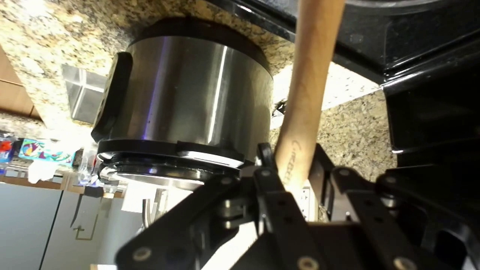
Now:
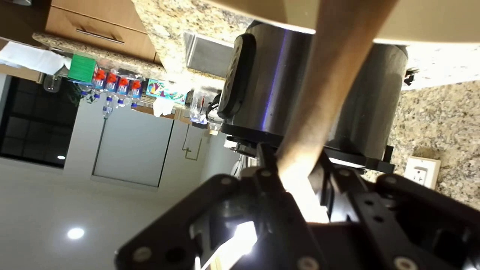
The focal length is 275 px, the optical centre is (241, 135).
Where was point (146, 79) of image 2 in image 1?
[20, 139]
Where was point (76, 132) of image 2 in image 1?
out of view
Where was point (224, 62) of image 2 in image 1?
hidden
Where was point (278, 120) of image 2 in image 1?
[156, 127]
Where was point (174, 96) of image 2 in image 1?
[57, 158]
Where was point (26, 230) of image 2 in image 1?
out of view
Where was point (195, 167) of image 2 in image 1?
[90, 248]
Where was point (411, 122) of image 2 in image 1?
hidden
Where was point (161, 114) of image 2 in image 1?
[39, 181]
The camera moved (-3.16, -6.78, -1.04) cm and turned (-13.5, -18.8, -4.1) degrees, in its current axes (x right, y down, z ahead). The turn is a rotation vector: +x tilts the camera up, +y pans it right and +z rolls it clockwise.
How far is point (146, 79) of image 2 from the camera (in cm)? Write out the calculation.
Match in image 1: (20, 139)
Lens distortion: small
Without the rotation = (20, 139) rotated by (13.5, 18.8, 4.1) degrees = (140, 67)
Shift in y = 67 - 79 = -12 px
Pixels from centre = 67 - 135 = -68 px
Depth = (focal length * move down - pixels from centre * move ahead) / shift = (275 * (-6.78) - (-68) * (-1.04)) / (-12) = (-1864.5 - 70.72) / (-12) = -1935.22 / (-12) = 161.3 cm
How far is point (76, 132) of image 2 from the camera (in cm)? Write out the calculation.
Match in image 1: out of view, so can't triangulate
Depth ≈ 487.3 cm
